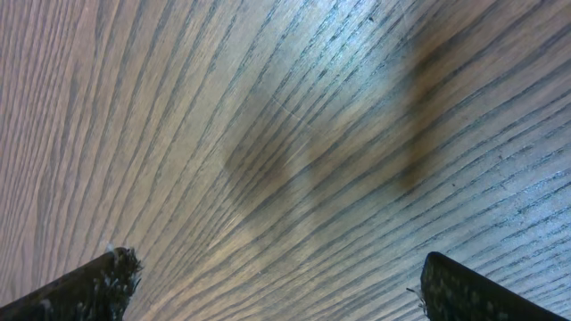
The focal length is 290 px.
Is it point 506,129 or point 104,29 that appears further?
point 104,29

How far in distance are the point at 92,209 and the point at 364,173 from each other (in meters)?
0.18

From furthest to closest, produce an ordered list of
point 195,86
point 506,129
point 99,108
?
point 99,108
point 195,86
point 506,129

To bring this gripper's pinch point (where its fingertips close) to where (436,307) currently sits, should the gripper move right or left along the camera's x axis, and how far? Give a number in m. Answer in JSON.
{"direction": "right", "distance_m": 0.046}

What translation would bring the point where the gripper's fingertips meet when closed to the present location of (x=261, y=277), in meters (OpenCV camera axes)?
(-0.012, 0.033, 0.071)

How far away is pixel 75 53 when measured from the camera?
15.2 cm

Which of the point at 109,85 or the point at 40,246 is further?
the point at 40,246

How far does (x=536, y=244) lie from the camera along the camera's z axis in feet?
0.36

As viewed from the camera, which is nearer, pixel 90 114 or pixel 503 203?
pixel 503 203

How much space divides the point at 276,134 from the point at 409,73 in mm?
58

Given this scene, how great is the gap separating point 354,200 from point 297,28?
0.07m

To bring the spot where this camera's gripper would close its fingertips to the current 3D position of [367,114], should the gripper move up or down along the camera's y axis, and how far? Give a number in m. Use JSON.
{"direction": "up", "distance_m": 0.052}

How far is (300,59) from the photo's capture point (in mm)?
114

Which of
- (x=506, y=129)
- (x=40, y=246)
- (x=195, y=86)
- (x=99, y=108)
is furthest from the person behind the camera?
(x=40, y=246)

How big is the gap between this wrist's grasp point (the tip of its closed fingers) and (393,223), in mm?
58

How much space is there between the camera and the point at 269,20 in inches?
4.43

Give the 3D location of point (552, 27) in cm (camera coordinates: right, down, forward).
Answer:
(8.1, -4.0, 8.6)

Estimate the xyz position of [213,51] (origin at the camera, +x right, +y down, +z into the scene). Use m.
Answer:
(-0.030, -0.047, 0.125)

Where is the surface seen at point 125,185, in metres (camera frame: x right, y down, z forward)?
(-0.096, 0.016, 0.176)

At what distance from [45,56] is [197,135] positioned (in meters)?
0.10

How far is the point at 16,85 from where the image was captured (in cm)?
17.7

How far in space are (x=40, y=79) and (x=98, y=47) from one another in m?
0.06

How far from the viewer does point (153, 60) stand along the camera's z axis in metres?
0.14

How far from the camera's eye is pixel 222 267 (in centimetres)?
17.4

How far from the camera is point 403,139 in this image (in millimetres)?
112

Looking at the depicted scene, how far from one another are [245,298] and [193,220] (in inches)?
2.30

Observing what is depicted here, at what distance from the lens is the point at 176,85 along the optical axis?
0.453 ft
